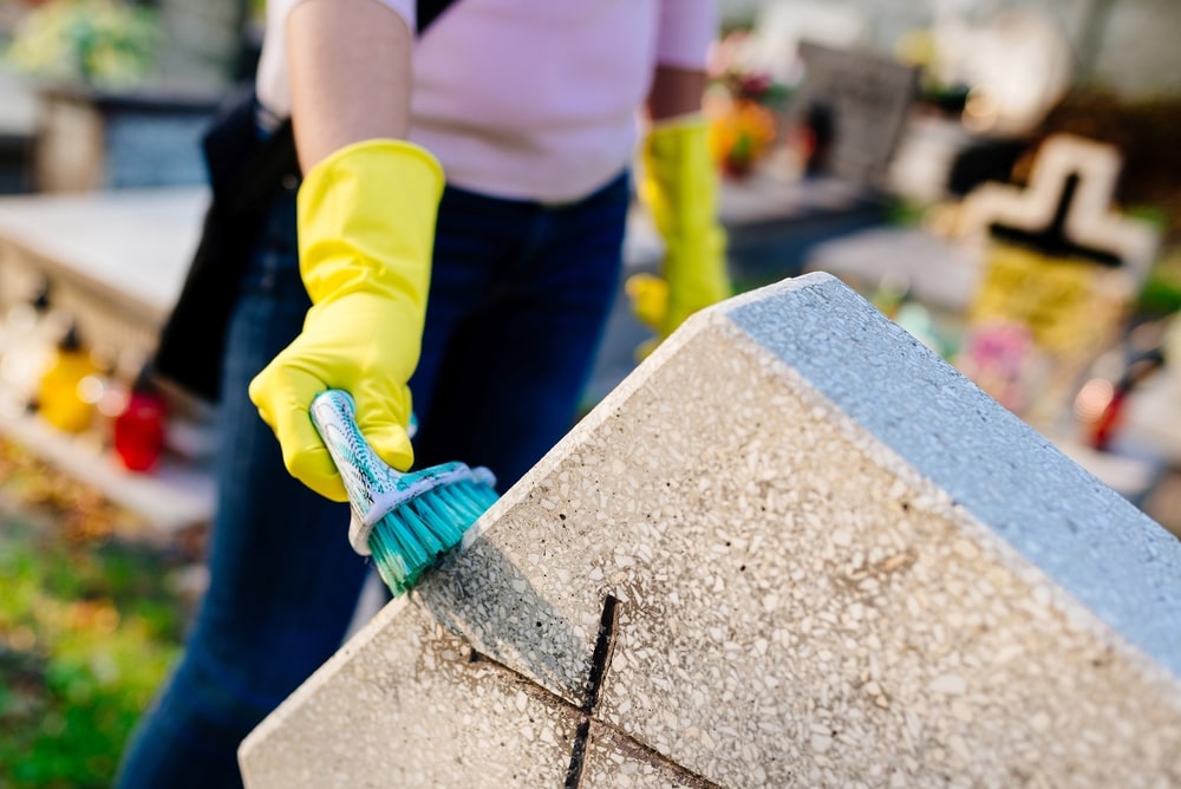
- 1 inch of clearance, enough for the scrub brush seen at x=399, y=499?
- no
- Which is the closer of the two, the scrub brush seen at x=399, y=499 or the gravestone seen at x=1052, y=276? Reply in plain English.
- Between the scrub brush seen at x=399, y=499 and the gravestone seen at x=1052, y=276, the lens is nearest to the scrub brush.
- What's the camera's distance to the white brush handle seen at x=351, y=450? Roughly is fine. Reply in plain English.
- The white brush handle seen at x=351, y=450 is at a depth of 91 centimetres.
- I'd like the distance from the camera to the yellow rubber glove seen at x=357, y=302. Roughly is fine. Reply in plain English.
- The camera sees the yellow rubber glove seen at x=357, y=302 at a depth of 99 centimetres.
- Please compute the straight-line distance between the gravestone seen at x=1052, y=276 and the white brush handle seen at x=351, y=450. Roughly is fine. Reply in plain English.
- The straight-line distance between the gravestone seen at x=1052, y=276 and the white brush handle seen at x=351, y=450 is 341 centimetres.
